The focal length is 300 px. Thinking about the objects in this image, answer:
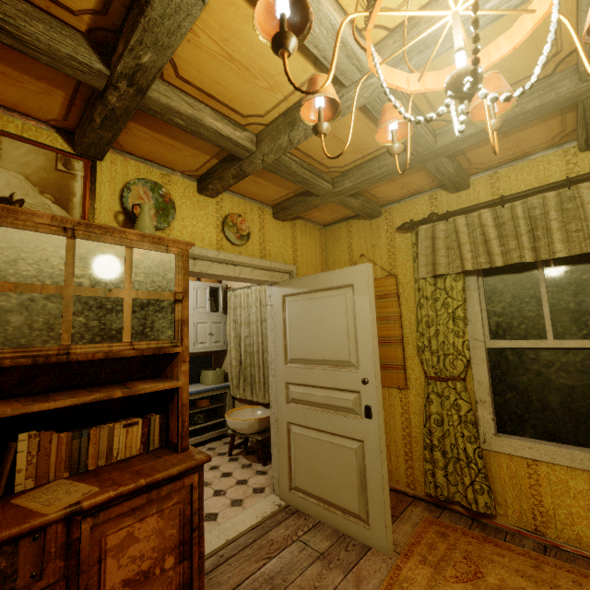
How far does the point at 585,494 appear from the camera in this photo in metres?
2.02

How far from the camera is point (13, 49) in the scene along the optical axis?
1.21 m

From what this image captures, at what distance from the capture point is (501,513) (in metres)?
2.33

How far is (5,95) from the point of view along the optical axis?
157cm

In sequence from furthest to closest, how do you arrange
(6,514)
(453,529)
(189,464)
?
(453,529) > (189,464) > (6,514)

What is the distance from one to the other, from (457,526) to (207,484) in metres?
2.42

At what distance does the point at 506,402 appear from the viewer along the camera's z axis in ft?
7.96

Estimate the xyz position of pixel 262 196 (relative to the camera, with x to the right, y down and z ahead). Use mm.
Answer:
(-318, -954, 2867)

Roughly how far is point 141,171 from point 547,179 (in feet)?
10.0

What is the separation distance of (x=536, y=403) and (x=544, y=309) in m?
0.74

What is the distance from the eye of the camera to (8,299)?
125 cm

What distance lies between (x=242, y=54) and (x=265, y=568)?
3.09 m

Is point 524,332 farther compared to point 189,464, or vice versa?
point 524,332

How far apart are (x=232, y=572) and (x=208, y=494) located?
1098 mm

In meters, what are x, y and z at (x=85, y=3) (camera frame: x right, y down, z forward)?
(-0.82, -1.14, 1.15)

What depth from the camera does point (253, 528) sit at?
8.07 ft

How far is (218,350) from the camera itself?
524 centimetres

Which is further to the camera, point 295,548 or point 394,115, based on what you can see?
point 295,548

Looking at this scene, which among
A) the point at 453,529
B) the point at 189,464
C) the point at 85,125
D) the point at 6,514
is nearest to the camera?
the point at 6,514

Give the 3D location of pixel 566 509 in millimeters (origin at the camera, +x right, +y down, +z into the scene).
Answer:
(1914, 1511, 2080)

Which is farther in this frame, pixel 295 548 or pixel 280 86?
pixel 295 548

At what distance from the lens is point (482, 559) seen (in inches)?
79.6

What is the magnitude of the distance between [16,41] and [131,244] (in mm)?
882
